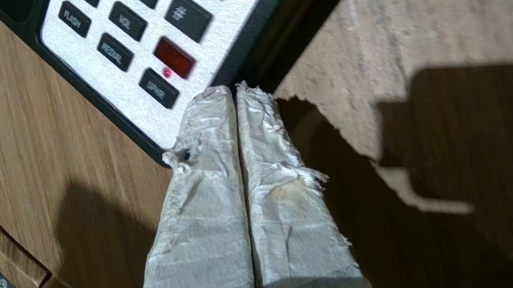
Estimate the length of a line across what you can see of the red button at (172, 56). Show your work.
Real size ~ 1.5 cm
Endpoints: (158, 44), (190, 71)
Size in the image = sqrt((190 - 158)**2 + (71 - 44)**2) = 42 px
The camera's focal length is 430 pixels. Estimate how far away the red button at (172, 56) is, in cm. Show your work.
Distance = focal length * real size / size in the image = 430 * 1.5 / 42 = 15.4 cm
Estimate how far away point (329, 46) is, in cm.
15.3
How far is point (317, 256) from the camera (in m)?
0.073
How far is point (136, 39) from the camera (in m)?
0.151
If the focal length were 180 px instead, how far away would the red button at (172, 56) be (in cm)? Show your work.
Distance = focal length * real size / size in the image = 180 * 1.5 / 42 = 6.4 cm
